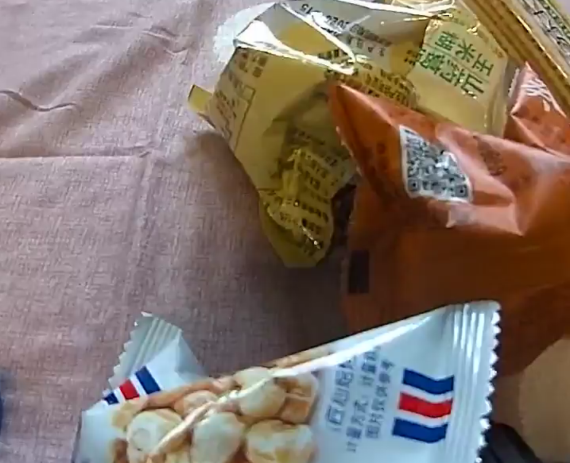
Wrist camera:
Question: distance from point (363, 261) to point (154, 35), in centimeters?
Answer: 14.2

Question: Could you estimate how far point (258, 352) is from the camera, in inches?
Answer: 4.4

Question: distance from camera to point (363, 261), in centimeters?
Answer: 9.6

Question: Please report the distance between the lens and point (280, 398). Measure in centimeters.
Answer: 6.6

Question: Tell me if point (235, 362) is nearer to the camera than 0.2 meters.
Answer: Yes

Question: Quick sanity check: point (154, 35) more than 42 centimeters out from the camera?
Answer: No

